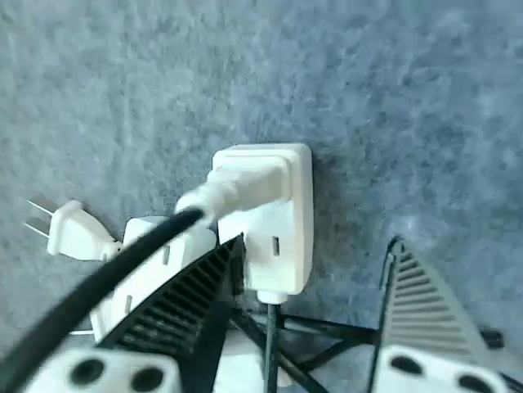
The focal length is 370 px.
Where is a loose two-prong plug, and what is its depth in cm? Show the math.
Location: (69, 231)
Opposite edges: (48, 252), (87, 213)
Span in the image = √((87 - 48)² + (252 - 213)²) = 55 px
Real span ≈ 2.3 cm
Distance = focal length · real span / span in the image = 370 · 2.3 / 55 = 15.5 cm
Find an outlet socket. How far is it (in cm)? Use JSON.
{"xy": [274, 222], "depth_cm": 11.7}
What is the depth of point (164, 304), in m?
0.094
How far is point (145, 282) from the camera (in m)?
0.134
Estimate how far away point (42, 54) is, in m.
0.144
